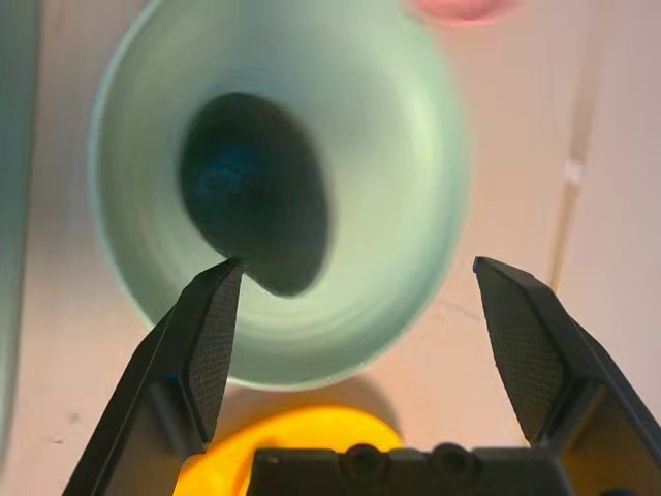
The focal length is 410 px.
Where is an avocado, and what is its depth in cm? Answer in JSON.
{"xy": [254, 190], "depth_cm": 18.6}
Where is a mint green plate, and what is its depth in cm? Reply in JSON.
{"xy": [412, 196], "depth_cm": 23.0}
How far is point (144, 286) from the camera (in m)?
0.17
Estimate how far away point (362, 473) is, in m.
0.06
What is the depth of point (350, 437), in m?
0.24
